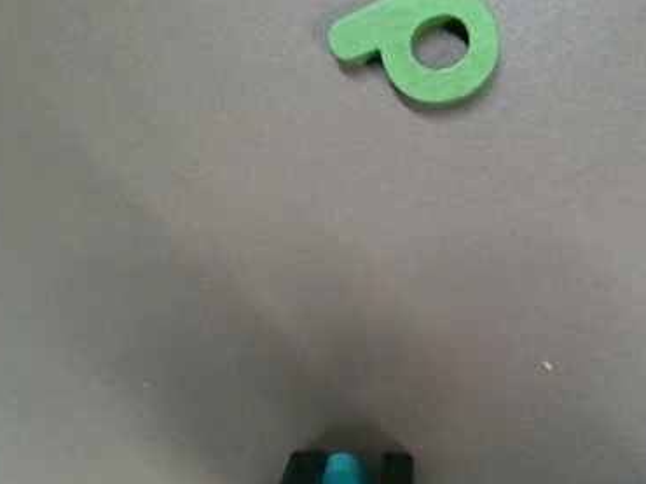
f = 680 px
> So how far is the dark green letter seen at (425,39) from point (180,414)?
103 mm.
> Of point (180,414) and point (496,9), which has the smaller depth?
Point (496,9).
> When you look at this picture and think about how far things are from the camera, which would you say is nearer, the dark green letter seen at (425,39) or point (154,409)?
The dark green letter seen at (425,39).
